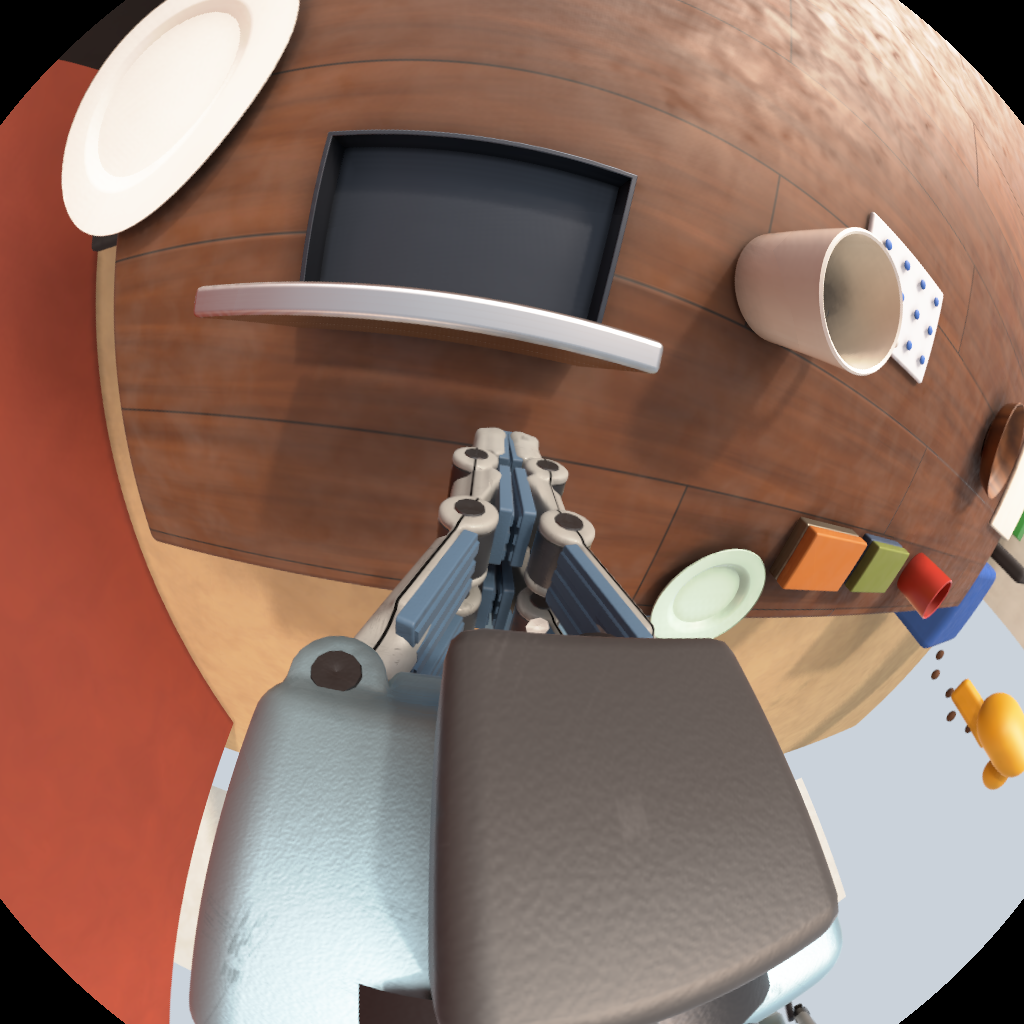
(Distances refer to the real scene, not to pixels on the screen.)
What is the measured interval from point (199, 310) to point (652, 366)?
0.574 feet

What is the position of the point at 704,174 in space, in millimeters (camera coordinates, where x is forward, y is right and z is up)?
(184, 143, 251)

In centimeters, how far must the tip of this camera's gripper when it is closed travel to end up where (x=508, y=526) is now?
4.8

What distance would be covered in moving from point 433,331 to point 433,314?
2.9cm

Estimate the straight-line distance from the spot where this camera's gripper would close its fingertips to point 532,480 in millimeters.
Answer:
36

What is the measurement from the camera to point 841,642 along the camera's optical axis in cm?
208.3

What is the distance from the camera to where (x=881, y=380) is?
26.8 cm

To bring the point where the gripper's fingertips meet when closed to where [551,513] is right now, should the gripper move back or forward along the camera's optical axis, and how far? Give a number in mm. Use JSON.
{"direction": "back", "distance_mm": 49}

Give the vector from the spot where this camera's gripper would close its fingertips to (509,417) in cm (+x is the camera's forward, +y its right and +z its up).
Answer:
(13.6, 0.4, 6.7)

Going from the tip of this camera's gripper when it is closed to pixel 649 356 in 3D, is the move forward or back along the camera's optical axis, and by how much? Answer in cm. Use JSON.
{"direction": "back", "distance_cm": 2.4}

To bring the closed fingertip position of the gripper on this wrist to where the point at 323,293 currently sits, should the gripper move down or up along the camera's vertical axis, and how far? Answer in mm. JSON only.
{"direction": "up", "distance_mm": 71}

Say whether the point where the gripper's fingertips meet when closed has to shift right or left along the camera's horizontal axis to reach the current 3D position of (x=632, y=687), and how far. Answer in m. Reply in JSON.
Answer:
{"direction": "right", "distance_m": 0.016}

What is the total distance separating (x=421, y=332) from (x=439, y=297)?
0.050 metres

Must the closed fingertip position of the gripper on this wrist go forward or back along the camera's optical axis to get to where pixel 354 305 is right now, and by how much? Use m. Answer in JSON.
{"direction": "back", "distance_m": 0.040}

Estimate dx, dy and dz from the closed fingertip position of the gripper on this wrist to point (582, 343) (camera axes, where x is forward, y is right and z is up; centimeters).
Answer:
(-2.8, 3.0, 5.4)

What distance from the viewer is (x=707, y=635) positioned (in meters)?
0.423

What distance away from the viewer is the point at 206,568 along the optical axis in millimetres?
1359

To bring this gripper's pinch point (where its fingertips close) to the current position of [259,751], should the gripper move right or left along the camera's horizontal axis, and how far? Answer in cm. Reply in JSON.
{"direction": "left", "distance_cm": 2.5}

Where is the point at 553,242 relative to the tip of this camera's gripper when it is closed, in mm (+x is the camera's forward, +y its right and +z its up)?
(65, 33, 177)

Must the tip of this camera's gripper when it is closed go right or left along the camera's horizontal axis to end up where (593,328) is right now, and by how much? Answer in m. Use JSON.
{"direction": "right", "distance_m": 0.033}
